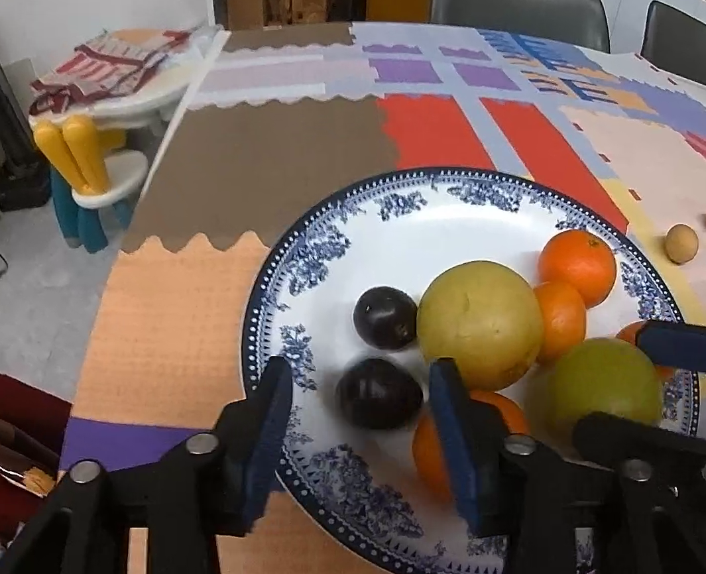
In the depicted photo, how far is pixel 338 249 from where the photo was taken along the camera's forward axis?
0.196 m

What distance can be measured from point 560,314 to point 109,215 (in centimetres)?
141.7

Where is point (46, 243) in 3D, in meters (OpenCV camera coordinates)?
(-1.134, -0.143, 1.187)

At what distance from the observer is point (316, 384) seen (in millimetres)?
153

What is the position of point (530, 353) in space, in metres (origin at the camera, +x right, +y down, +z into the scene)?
(0.062, 0.024, 0.132)

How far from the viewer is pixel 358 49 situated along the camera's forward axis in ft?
1.331

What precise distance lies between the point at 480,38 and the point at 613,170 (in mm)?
317

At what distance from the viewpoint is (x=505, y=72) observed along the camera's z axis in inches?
15.14

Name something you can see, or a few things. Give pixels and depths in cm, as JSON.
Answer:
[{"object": "dark plum", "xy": [379, 393], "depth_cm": 13.4}]

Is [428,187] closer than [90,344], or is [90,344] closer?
[90,344]

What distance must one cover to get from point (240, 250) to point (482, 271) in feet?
0.403

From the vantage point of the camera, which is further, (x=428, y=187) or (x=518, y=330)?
(x=428, y=187)

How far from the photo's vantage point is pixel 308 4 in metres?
1.019

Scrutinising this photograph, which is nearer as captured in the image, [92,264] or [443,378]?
[443,378]

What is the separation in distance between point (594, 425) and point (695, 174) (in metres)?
0.361

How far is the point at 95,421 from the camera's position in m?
0.140

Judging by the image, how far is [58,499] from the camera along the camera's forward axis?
0.189 feet

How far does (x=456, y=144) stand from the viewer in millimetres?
278
